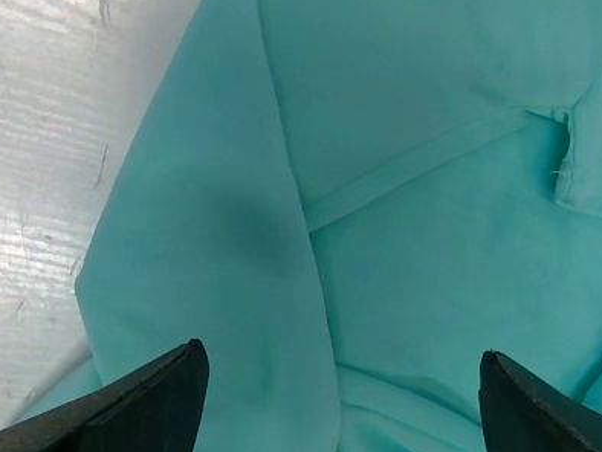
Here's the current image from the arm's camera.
For the cloth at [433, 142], what's the left/right correction for the gripper?
1.3 in to the right
How much does the wrist need to advance for the fingertips to be even with the cloth?
5.1 in
